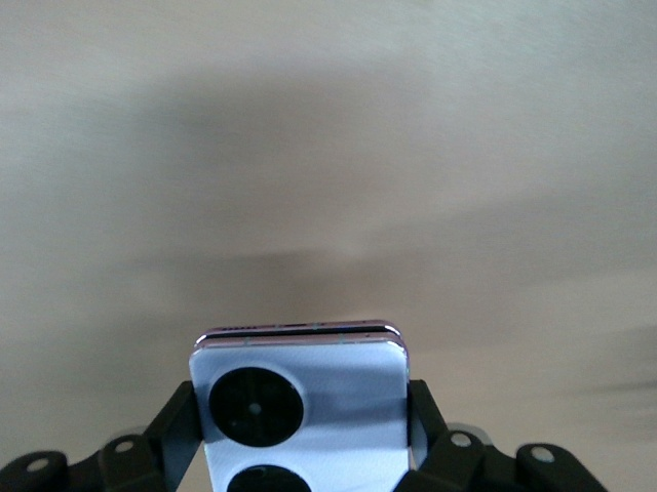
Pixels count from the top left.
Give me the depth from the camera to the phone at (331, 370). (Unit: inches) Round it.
~5 in.
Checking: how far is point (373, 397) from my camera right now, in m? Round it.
~0.13 m.
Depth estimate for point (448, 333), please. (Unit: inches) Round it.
~10 in.
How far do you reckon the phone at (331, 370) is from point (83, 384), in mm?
~243 mm.
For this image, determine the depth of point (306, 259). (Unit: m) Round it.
~0.24 m.
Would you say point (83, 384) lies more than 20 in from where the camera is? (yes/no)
No.
